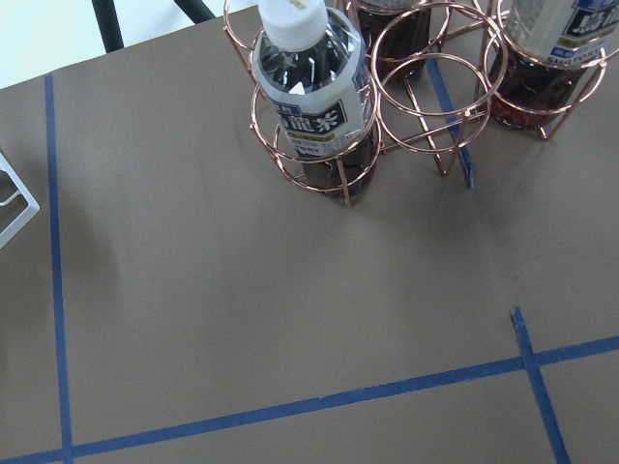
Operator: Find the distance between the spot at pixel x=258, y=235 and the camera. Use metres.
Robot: 0.411 metres from the camera.
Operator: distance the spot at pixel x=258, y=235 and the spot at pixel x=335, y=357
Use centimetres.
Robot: That's roughly 12.7 centimetres.
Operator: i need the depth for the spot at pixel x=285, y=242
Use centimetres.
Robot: Close to 40.5 centimetres.
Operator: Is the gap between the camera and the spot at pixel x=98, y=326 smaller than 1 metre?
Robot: Yep
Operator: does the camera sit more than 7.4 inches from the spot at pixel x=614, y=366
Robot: Yep
